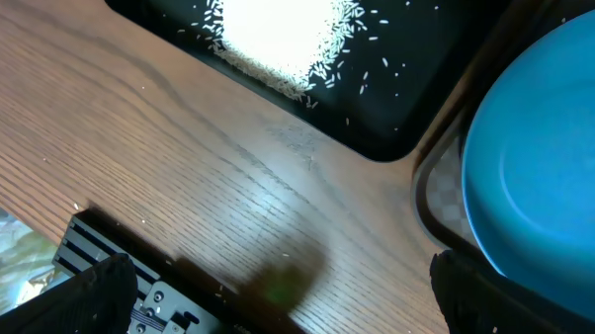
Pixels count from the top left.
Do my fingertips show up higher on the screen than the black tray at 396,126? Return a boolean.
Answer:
False.
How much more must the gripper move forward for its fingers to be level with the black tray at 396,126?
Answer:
About 6.6 inches.
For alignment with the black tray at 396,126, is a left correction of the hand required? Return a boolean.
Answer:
False
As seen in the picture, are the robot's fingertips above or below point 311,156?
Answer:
Below.
